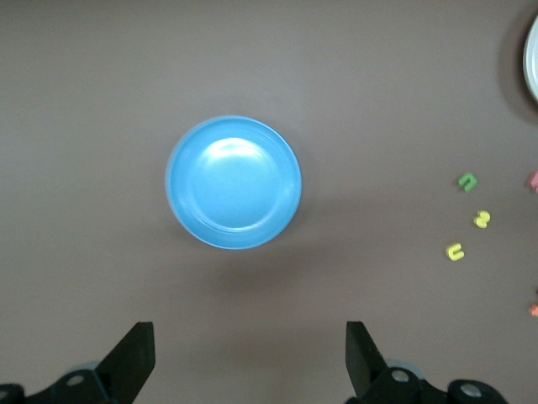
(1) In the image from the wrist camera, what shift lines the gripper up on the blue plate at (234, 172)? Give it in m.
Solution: 0.047 m left, 0.082 m up
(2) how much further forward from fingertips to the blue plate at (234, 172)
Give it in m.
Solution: 0.340 m
